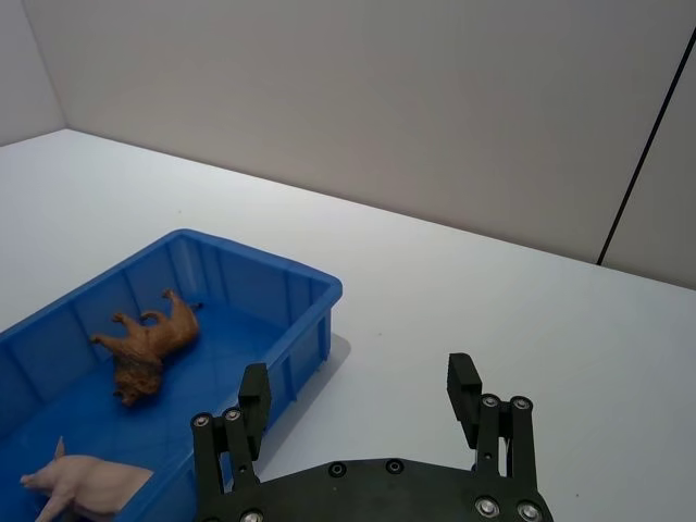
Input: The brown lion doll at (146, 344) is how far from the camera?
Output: 33.0 cm
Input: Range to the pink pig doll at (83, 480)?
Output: 23.9 cm
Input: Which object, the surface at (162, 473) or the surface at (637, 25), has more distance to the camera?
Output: The surface at (637, 25)
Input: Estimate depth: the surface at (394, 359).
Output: 36.1 cm
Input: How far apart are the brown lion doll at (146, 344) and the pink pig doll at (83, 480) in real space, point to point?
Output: 10.9 cm
